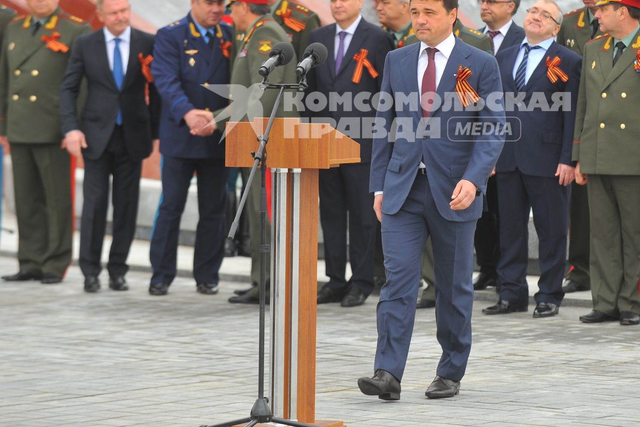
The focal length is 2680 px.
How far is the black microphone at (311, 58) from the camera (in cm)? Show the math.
Opposite edges: (295, 71), (327, 49)
True size across the line of sight ~ 17.2 cm
Size in the image = sqrt((327 - 295)**2 + (71 - 49)**2) = 39 px
Depth = focal length * true size / size in the image = 2680 * 17.2 / 39 = 1181.9 cm
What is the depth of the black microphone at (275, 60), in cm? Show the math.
Opposite edges: (258, 71), (293, 48)
True size across the line of sight ~ 17.9 cm
Size in the image = sqrt((293 - 258)**2 + (71 - 48)**2) = 42 px
Depth = focal length * true size / size in the image = 2680 * 17.9 / 42 = 1142.2 cm
